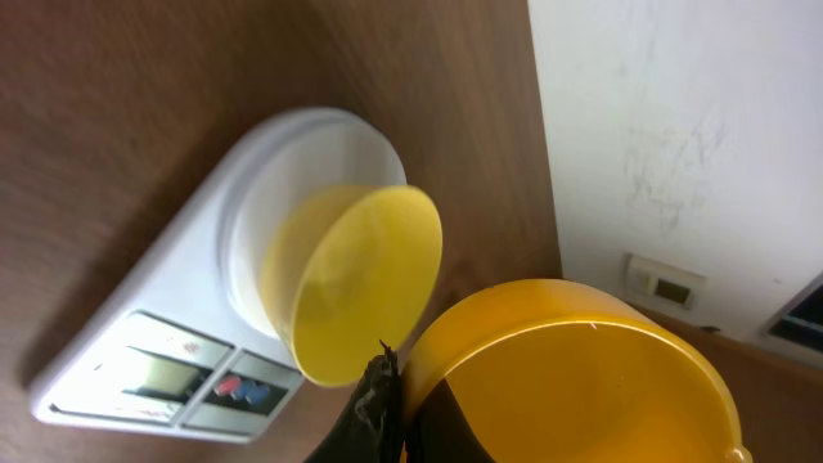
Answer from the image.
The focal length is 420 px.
Query: From the viewpoint of someone looking back toward the camera, is the white scale @ (175, 367) on their left or right?
Result: Right
Query: When adding a border on one side to centre the white scale @ (175, 367), which side is left without a border, left or right?
Result: Right
